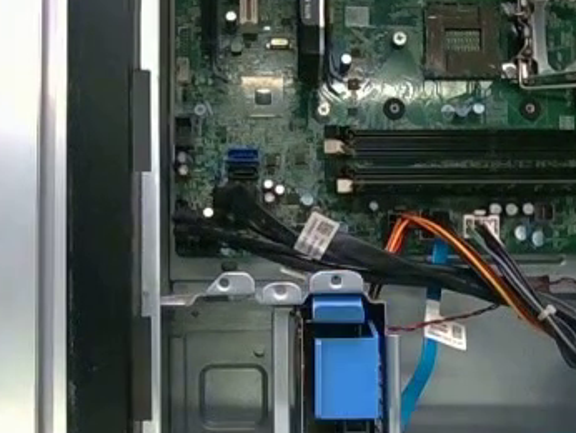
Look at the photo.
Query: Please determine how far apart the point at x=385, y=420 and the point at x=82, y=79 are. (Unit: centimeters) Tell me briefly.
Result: Around 14.7 centimetres.
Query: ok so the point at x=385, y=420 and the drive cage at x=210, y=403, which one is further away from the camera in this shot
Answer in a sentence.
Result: That's the drive cage at x=210, y=403.
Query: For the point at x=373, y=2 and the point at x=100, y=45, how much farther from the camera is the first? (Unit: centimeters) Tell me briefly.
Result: 16.4 centimetres behind.
